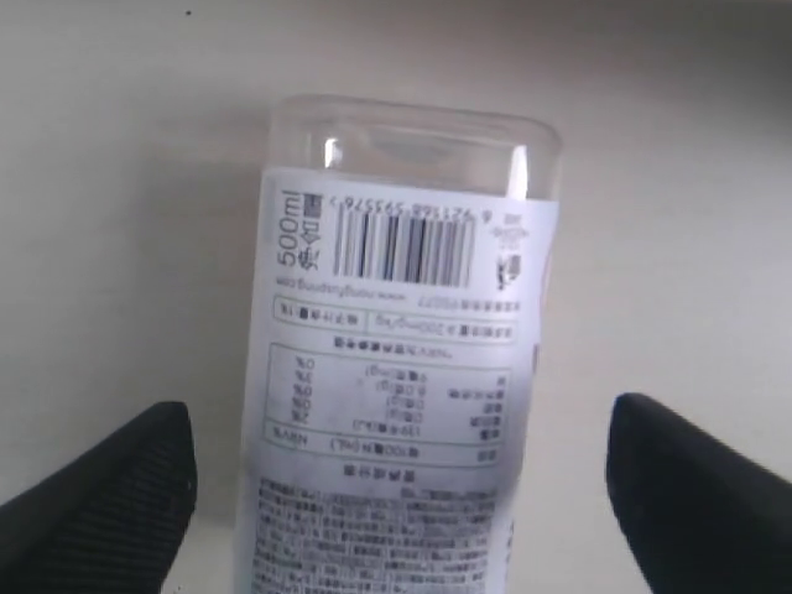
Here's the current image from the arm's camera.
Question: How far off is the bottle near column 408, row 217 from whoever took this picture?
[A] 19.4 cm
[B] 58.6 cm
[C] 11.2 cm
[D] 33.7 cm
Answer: [C] 11.2 cm

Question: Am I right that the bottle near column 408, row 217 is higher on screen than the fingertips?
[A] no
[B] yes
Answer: [B] yes

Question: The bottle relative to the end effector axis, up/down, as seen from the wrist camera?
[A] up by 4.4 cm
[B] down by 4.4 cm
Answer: [A] up by 4.4 cm

